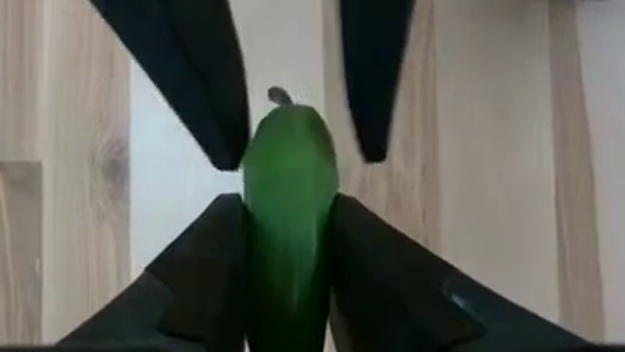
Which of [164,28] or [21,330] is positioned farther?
[21,330]

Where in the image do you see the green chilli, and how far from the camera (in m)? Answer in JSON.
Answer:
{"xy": [289, 200], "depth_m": 0.097}

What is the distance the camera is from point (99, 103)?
26.4 cm

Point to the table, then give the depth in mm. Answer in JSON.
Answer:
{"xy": [58, 116], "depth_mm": 266}

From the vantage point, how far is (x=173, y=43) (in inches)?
3.61

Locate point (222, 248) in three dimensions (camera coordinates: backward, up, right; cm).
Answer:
(-8.3, -1.0, -1.3)

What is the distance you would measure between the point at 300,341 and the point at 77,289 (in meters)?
0.206

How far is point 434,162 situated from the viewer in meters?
0.256

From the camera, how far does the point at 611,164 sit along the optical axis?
0.252 meters

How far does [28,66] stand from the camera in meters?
0.266

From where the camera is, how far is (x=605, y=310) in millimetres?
254

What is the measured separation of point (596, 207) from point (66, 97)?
22.8 cm

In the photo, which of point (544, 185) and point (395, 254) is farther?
point (544, 185)

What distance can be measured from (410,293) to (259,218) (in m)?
0.032

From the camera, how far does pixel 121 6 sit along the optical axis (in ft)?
0.288

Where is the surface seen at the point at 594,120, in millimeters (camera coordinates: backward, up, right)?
(-252, 23, 109)

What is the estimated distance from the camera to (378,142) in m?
0.100

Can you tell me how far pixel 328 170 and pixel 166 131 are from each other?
0.175m

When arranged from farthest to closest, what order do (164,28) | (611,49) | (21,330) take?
(21,330), (611,49), (164,28)
